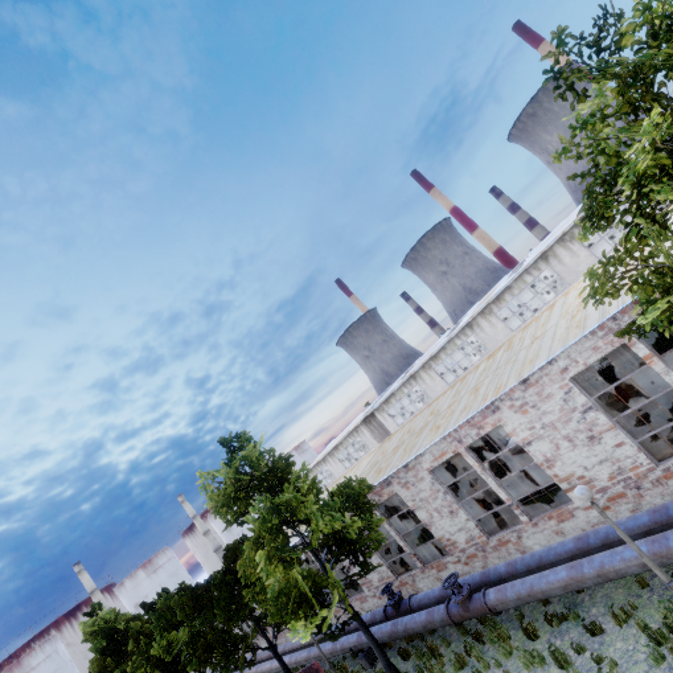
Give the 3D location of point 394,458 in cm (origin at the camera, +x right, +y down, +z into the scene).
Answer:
(254, 538, 1843)

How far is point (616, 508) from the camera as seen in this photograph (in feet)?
40.2

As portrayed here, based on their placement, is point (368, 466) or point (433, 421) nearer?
point (433, 421)

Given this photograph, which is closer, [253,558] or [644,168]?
[644,168]

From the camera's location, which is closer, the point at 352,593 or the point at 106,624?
the point at 352,593

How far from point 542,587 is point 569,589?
0.65 meters

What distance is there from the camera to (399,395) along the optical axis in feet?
142

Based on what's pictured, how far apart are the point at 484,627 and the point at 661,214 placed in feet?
38.7

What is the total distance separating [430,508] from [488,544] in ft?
7.61

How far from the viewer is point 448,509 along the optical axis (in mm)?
15822

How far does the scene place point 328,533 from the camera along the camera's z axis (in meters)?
14.2

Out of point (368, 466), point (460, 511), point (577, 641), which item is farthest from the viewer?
point (368, 466)

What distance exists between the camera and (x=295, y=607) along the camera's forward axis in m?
13.5

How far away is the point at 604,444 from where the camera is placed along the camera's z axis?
39.1 feet

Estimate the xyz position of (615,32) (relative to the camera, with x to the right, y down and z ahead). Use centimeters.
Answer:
(425, -461, 664)

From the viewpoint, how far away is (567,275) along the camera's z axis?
1231 inches

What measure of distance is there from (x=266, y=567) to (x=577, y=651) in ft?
28.0

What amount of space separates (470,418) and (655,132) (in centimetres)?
1026

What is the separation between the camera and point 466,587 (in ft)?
41.3

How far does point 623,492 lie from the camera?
1202 cm

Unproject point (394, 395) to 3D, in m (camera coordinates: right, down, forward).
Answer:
(6.01, 6.29, 43.74)

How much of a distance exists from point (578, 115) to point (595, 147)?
24.0 inches

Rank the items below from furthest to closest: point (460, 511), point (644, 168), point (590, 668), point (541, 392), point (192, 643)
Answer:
point (192, 643) > point (460, 511) > point (541, 392) > point (590, 668) > point (644, 168)
